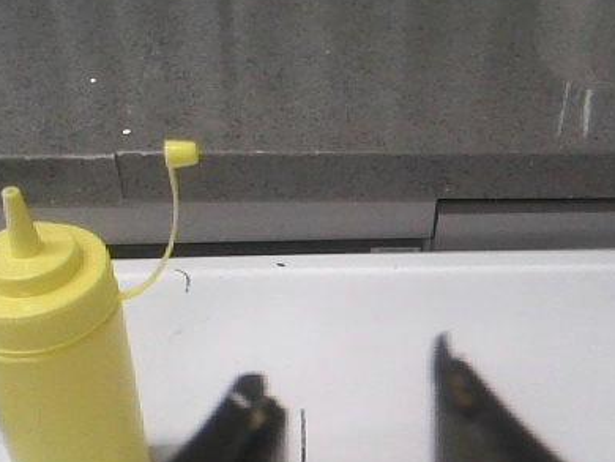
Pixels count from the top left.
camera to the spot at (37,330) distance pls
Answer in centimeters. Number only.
30.7
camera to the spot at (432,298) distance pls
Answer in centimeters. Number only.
55.0
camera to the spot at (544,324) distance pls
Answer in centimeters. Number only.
53.1
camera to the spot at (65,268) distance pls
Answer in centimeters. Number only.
31.4
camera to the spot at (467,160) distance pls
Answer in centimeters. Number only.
53.4
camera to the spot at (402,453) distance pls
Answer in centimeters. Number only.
44.8
